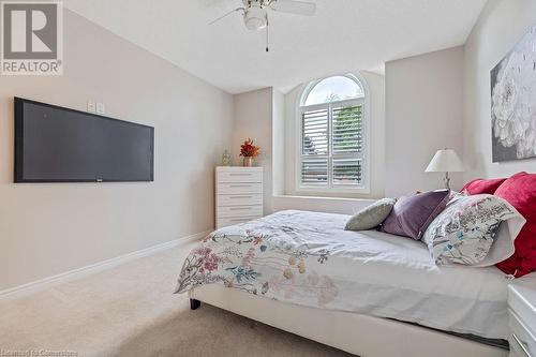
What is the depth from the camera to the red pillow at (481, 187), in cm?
159.1
